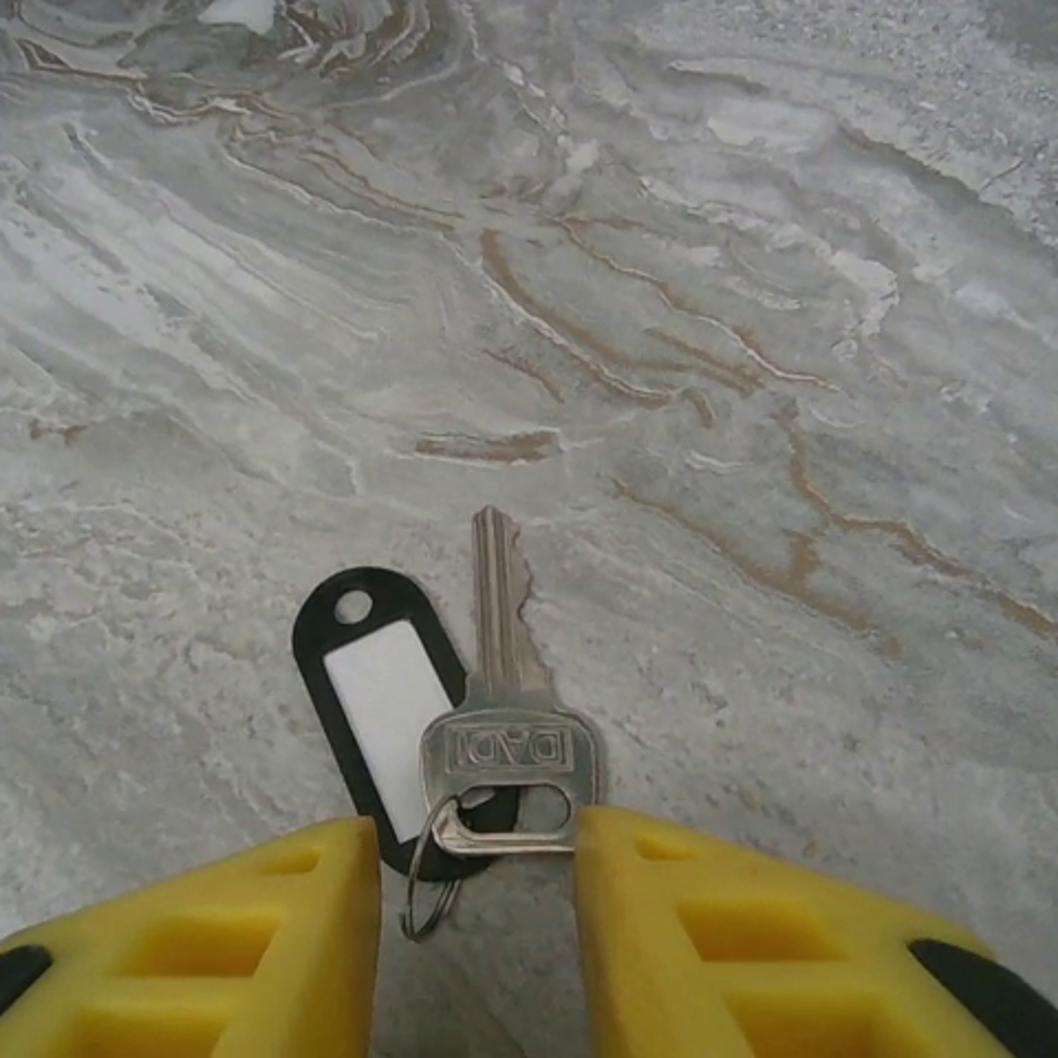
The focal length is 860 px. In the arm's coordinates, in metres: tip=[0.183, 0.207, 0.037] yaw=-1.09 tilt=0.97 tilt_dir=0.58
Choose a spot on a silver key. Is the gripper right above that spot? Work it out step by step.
Silver key: at (505, 737)
Spot straight below the gripper: (503, 885)
Error right in the image ≈ 0.001 m
Error up in the image ≈ 0.020 m
Image right, in the arm's axes = (cos(yaw), sin(yaw)) = (cos(-1.09), sin(-1.09)) = (0.462, -0.887)
Image up, in the arm's axes = (-sin(yaw), cos(yaw)) = (0.887, 0.462)
Move = error right × image right + error up × image up = 0.001 × (0.462, -0.887) + 0.020 × (0.887, 0.462) = (0.018, 0.008) m
New position = tip + move = (0.183, 0.207) + (0.018, 0.008) = (0.201, 0.215) m
Distance to move = √(0.018² + 0.008²) = 0.01970 m
Lined up (within 0.02 m)? 0.01970 < 0.02, so yes
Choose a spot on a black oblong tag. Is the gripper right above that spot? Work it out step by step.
Black oblong tag: at (393, 594)
Spot straight below the gripper: (503, 885)
Error right in the image ≈ -0.015 m
Error up in the image ≈ 0.043 m
Image right, in the arm's axes = (cos(yaw), sin(yaw)) = (cos(-1.09), sin(-1.09)) = (0.462, -0.887)
Image up, in the arm's axes = (-sin(yaw), cos(yaw)) = (0.887, 0.462)
Move = error right × image right + error up × image up = -0.015 × (0.462, -0.887) + 0.043 × (0.887, 0.462) = (0.031, 0.033) m
New position = tip + move = (0.183, 0.207) + (0.031, 0.033) = (0.214, 0.240) m
Distance to move = √(0.031² + 0.033²) = 0.045 m
Lined up (within 0.02 m)? 0.045 ≥ 0.02, so no
